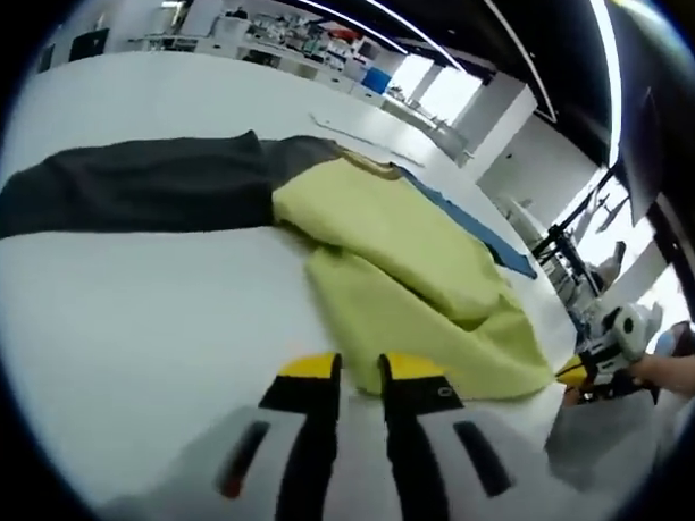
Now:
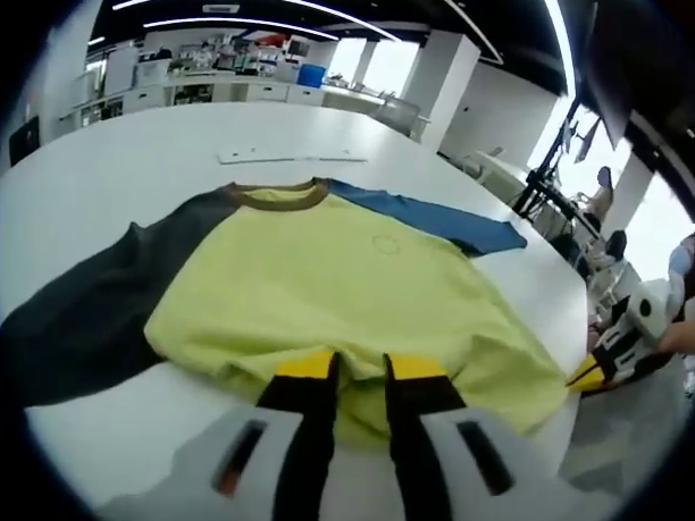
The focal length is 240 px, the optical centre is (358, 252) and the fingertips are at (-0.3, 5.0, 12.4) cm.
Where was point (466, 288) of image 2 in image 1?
[491, 276]
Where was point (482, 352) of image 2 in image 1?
[502, 311]
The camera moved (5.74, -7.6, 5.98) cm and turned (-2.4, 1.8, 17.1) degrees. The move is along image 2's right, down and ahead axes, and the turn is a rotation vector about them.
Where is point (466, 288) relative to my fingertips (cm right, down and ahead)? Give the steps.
Match in image 1: (491, 276)
Lens distortion: too large to triangulate
Depth by eye ~ 24.8 cm
Right of the camera ~ 12.2 cm
Down from the camera ~ 4.0 cm
Offset = (right, down, depth) - fingertips = (12.2, 4.0, 24.8) - (-0.3, 5.0, 12.4) = (12.5, -1.0, 12.4) cm
Between the fingers? no
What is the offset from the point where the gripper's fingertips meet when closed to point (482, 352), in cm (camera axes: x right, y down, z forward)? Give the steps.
Match in image 1: (502, 311)
Lens distortion: too large to triangulate
Depth by eye ~ 16.7 cm
Right of the camera ~ 10.3 cm
Down from the camera ~ 8.3 cm
Offset = (right, down, depth) - fingertips = (10.3, 8.3, 16.7) - (-0.3, 5.0, 12.4) = (10.6, 3.3, 4.3) cm
Between the fingers? no
